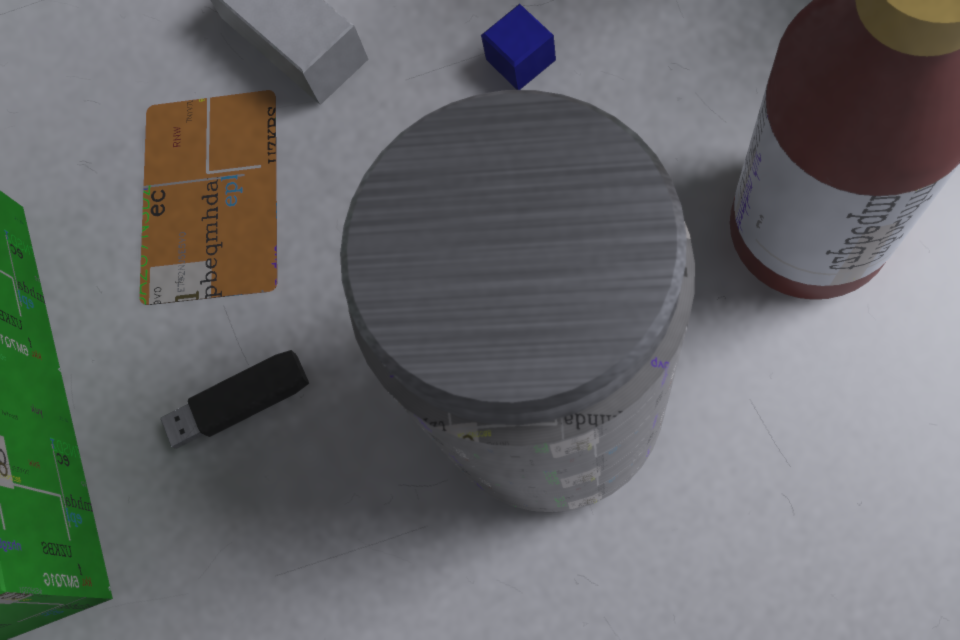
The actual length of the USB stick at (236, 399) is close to 5.4 centimeters.
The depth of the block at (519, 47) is 37.0 centimeters.
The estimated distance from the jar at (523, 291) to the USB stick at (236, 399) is 18.1 centimeters.
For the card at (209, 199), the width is 5.4 centimeters.
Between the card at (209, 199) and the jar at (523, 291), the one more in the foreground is the jar.
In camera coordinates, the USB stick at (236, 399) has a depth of 35.3 centimeters.
